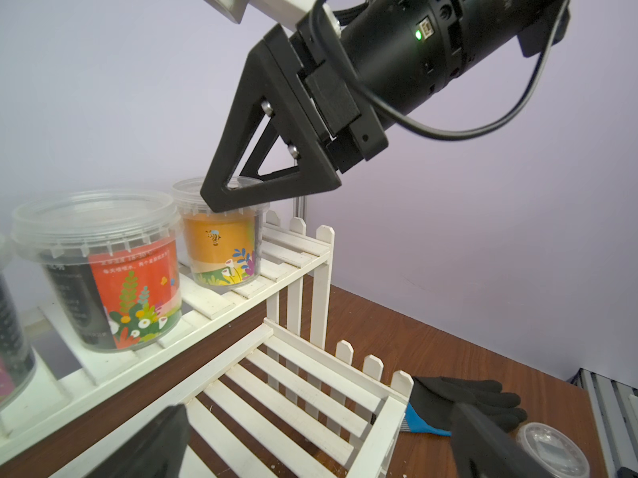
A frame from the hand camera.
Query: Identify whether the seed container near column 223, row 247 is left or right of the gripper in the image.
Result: Left.
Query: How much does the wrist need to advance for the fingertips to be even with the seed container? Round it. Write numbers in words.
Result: Ten centimetres.
